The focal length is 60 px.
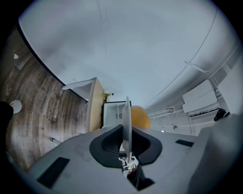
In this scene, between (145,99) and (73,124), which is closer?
(73,124)

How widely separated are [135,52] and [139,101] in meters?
1.50

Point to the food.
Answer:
(139, 116)

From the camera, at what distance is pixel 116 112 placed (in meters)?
0.96

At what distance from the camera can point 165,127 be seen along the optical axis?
7.831 feet

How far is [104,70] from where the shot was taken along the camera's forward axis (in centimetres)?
62.5

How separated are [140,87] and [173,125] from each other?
8.771 feet

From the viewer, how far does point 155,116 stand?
2564 millimetres

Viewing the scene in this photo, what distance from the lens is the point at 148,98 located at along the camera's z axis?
62.50 inches

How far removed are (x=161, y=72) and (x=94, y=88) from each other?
919 millimetres

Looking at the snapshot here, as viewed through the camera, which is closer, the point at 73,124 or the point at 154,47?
the point at 154,47

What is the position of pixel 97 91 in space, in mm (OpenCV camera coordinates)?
(-342, -73, 745)

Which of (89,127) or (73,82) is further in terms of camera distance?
(73,82)

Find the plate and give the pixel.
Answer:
(126,117)

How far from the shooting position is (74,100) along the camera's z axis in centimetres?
101.4

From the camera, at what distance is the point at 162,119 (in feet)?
9.32

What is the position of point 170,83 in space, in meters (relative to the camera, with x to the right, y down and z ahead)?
(0.925, -0.260, 0.913)

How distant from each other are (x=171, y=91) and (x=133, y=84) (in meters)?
1.13

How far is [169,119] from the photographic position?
7.344ft
